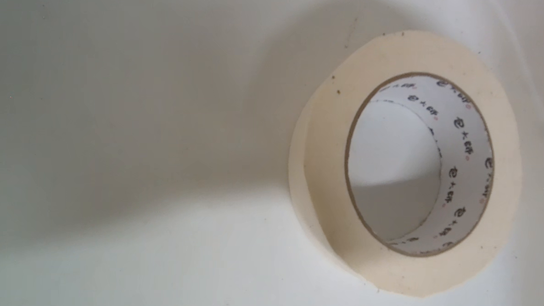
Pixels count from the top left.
How far should the jaws open to grab the cream roll?
Answer: Approximately 11.6 cm.
